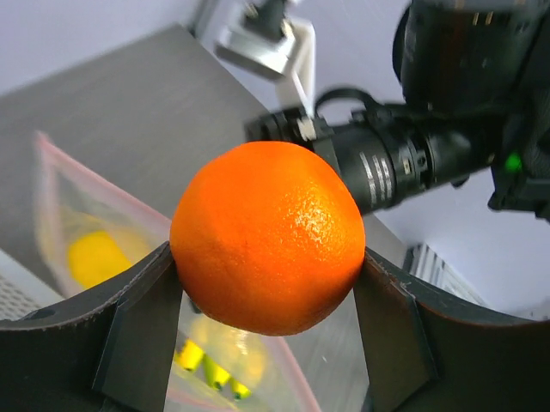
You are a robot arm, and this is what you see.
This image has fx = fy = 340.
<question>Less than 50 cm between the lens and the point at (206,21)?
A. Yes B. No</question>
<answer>B</answer>
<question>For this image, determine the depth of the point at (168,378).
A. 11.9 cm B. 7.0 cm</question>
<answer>A</answer>
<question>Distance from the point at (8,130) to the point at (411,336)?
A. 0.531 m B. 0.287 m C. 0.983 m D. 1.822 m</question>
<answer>A</answer>
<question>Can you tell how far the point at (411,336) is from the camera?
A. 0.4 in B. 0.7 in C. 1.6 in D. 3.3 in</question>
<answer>D</answer>
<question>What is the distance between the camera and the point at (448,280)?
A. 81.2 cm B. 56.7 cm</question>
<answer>A</answer>
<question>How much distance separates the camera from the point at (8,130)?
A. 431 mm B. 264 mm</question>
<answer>A</answer>
